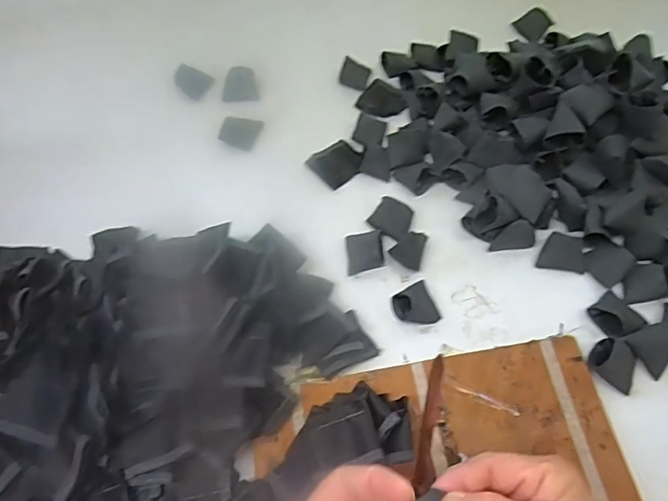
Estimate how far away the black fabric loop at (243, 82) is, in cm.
57.6
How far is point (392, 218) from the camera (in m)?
0.47
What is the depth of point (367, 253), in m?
0.46
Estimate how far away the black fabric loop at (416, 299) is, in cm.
43.9
